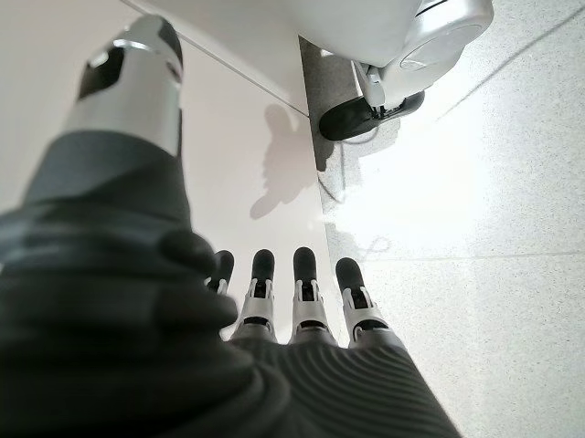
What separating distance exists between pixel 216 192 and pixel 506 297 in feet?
1.814

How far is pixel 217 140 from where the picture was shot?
0.212m

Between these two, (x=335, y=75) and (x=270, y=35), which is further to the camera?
(x=335, y=75)

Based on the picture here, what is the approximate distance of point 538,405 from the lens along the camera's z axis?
50.4 cm

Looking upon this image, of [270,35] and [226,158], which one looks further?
[270,35]

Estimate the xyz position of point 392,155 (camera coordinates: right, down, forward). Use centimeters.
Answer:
(21.9, -8.7, 53.0)

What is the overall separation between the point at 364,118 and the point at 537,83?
253mm

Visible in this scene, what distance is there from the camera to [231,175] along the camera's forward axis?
8.86 inches

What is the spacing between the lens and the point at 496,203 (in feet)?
1.591

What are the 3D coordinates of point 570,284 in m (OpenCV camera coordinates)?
(0.473, 0.129, 0.467)

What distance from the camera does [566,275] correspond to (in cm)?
46.8

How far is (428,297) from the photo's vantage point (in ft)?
1.777

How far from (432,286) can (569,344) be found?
0.213 m

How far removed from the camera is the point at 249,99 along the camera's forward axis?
0.269 m

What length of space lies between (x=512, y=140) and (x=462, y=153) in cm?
6.7

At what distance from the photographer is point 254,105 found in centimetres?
27.9

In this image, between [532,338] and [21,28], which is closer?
[21,28]
